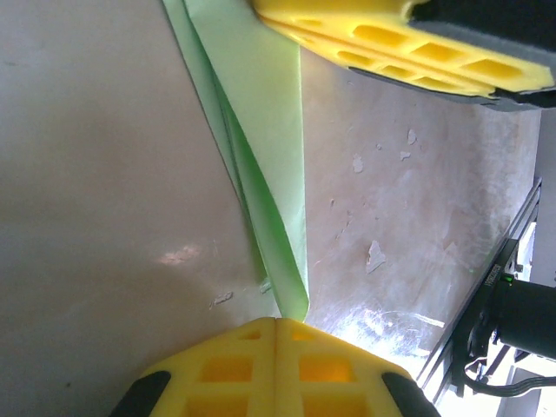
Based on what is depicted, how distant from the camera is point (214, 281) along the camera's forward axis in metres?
0.082

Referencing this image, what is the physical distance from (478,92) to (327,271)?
2.69 inches

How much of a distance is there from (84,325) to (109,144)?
3.3cm

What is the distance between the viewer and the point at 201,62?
0.232 ft

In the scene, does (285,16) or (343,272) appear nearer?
(285,16)

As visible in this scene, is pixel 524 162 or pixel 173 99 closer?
pixel 173 99

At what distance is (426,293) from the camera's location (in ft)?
0.649

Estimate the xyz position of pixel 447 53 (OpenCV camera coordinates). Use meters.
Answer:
(0.033, -0.030, 0.064)

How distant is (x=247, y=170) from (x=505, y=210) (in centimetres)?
35.7

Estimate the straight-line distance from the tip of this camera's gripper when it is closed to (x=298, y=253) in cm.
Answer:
2.4

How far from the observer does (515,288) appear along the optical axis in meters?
0.308

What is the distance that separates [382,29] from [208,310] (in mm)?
70

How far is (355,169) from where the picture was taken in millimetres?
122

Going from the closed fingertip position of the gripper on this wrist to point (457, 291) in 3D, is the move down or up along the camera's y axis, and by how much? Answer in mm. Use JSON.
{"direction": "down", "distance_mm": 25}

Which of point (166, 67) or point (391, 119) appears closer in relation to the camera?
point (166, 67)

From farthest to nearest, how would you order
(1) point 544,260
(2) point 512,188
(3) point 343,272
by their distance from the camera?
(1) point 544,260
(2) point 512,188
(3) point 343,272

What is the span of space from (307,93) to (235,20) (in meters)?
0.031

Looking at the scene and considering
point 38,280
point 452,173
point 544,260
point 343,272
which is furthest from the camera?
point 544,260

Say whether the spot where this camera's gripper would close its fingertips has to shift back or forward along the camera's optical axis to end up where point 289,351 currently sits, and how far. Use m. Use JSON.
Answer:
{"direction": "back", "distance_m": 0.022}

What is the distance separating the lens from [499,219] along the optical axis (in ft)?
1.082

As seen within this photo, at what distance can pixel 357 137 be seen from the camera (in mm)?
120

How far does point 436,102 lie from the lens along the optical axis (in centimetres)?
17.0

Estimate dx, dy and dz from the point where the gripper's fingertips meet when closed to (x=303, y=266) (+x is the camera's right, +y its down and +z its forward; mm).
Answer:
(8, -18, 7)

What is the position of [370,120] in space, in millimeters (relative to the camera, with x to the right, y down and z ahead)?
(36, -33, 125)

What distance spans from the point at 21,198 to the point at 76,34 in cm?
2.7

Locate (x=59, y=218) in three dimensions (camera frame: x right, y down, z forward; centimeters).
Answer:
(-3.5, 0.1, 5.6)

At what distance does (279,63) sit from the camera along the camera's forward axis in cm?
8.4
